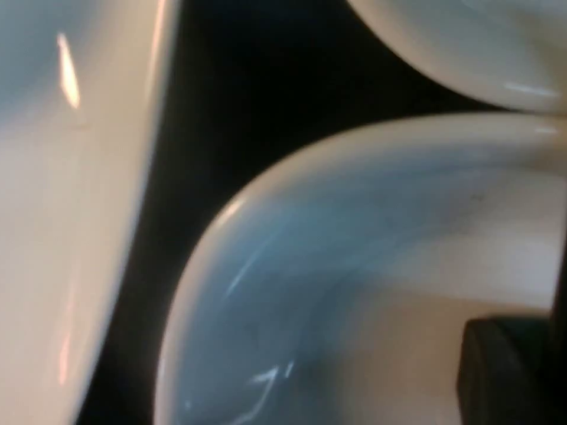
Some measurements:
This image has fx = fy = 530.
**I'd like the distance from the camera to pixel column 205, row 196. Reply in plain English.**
Pixel column 205, row 196 sits 0.114 m from the camera.

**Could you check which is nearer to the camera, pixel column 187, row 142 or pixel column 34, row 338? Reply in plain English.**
Looking at pixel column 187, row 142 and pixel column 34, row 338, what sits nearer the lens is pixel column 187, row 142.

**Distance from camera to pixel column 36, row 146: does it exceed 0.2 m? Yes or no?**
No.

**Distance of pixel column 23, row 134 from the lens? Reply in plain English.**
Along the camera's viewing axis, pixel column 23, row 134 is 0.113 m out.

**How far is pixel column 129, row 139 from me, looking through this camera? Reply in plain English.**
Pixel column 129, row 139 is at a depth of 0.111 m.

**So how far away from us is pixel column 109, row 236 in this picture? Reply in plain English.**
Along the camera's viewing axis, pixel column 109, row 236 is 0.120 m out.

